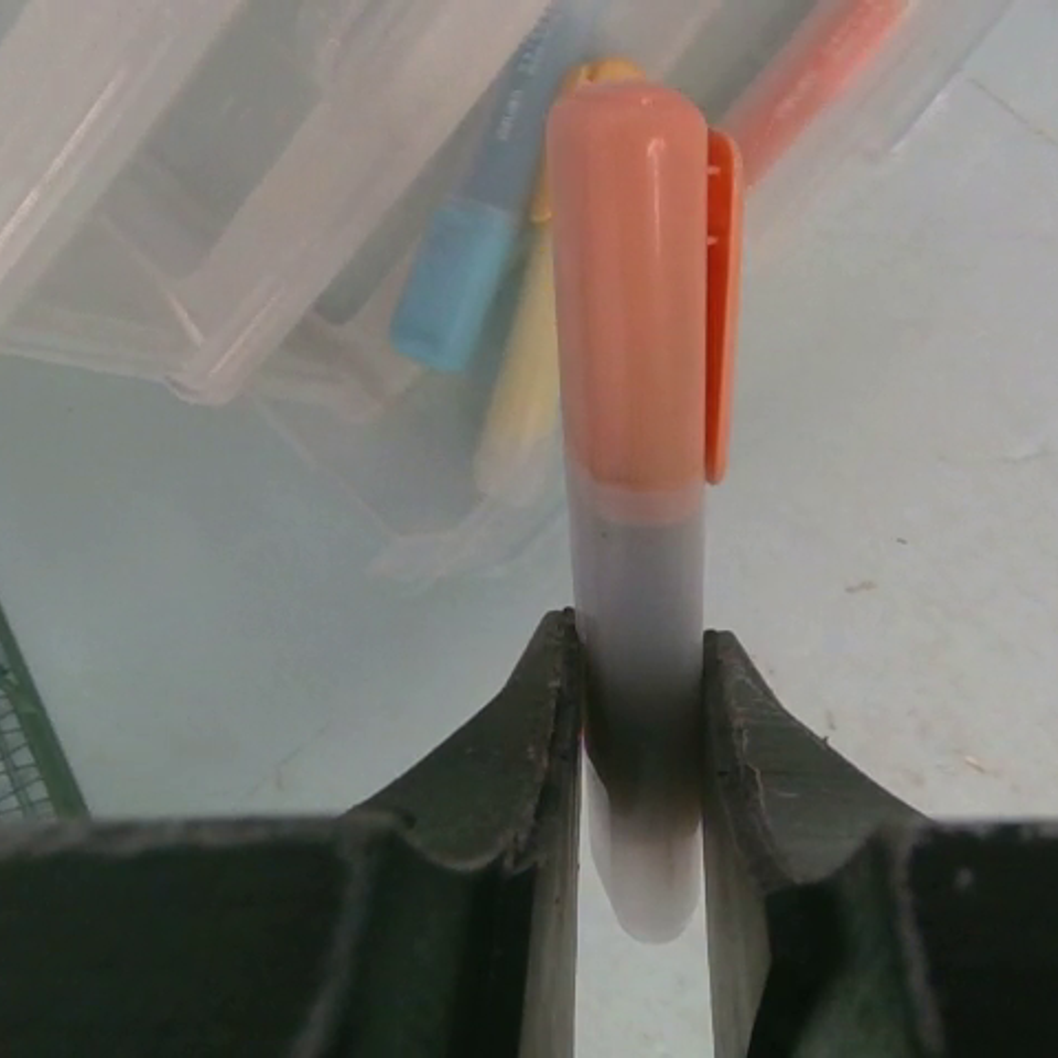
(1) Using a heat-style depth colormap where near is light and far is dark, would the pale yellow marker at [523, 406] or the orange cap at [640, 166] be the lighter patch? Answer the pale yellow marker at [523, 406] or the orange cap at [640, 166].
Solution: the orange cap
(2) A laser rangefinder at the camera fires one pulse that strikes both the pale yellow marker at [523, 406] and the orange cap at [640, 166]. Does the reflection off the pale yellow marker at [523, 406] come back earlier?
Solution: no
